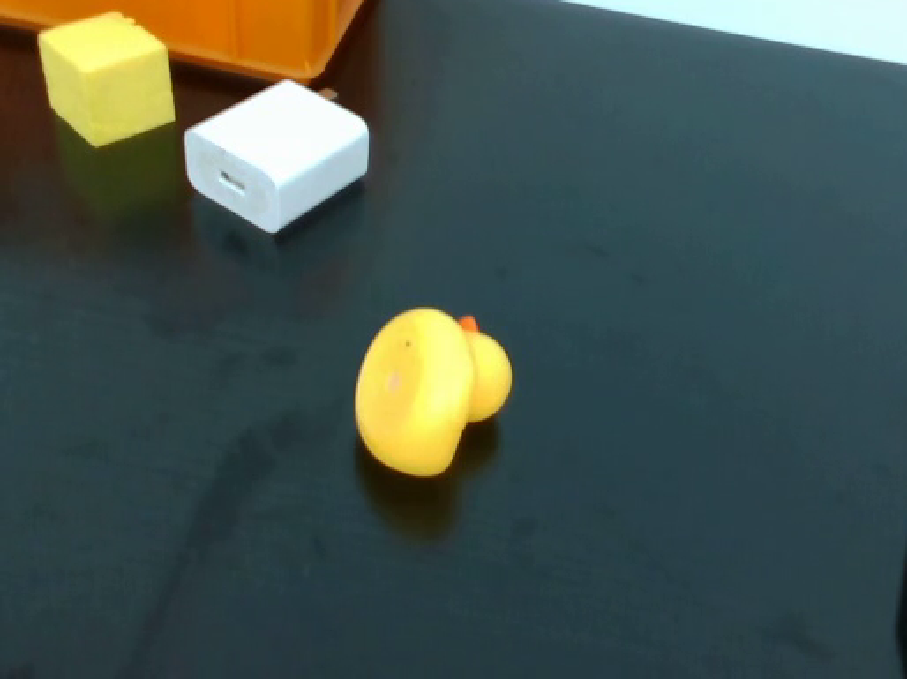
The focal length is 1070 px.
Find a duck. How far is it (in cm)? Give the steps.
Position in the image: (426, 388)
Edge pixels: (367, 451), (479, 328)
Size in pixels = sqrt((479 - 367)^2 + (451 - 328)^2) = 166 px
Real size: about 5.4 cm
Distance from the camera = focal length * real size / size in pixels = 1070 * 5.4 / 166 = 34.8 cm
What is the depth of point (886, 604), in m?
0.34
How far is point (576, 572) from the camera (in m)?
0.33
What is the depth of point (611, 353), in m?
0.40
